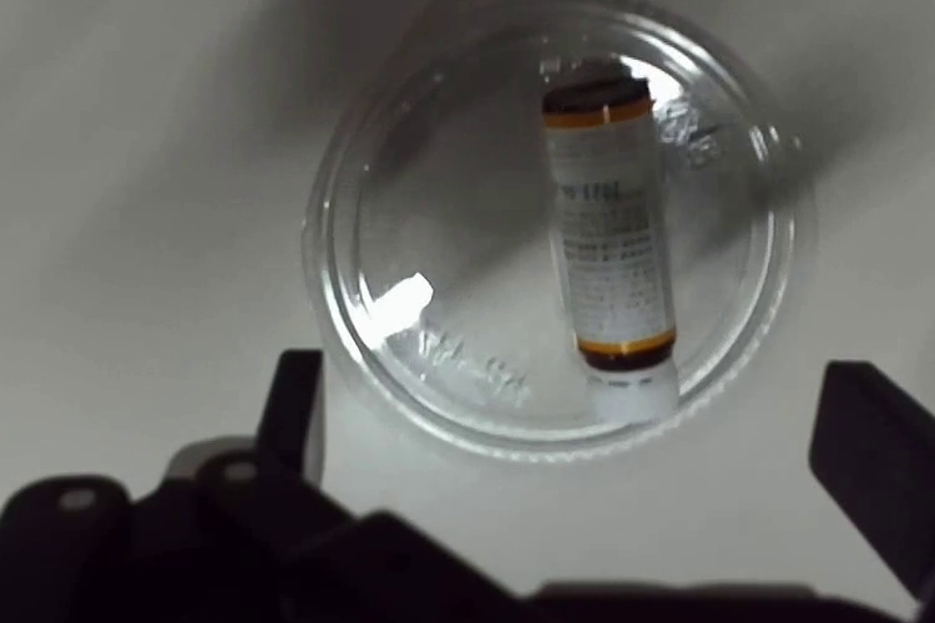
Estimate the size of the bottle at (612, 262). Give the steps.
Actual size ≈ 8.9 cm
Endpoints: (591, 63), (629, 423)
Size in the image = sqrt((629 - 591)^2 + (423 - 63)^2) = 362 px
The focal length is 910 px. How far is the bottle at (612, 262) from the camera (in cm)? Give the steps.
Distance from the camera = focal length * actual size / size in the image = 910 * 8.9 / 362 = 22.4 cm
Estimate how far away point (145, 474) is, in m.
0.260
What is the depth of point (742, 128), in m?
0.220
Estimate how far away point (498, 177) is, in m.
0.228
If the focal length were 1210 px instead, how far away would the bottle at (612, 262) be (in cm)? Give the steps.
Distance from the camera = focal length * actual size / size in the image = 1210 * 8.9 / 362 = 29.7 cm
